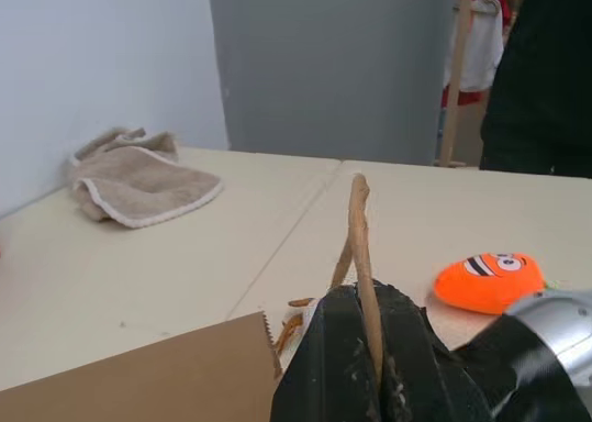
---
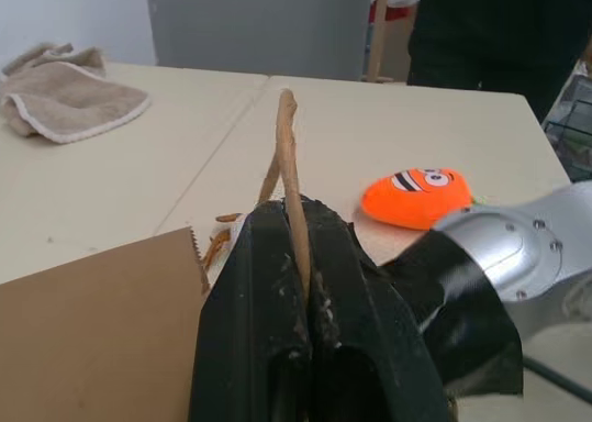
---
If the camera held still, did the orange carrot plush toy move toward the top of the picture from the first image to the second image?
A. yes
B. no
A
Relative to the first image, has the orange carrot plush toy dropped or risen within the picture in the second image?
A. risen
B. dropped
A
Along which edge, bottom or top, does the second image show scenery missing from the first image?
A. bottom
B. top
A
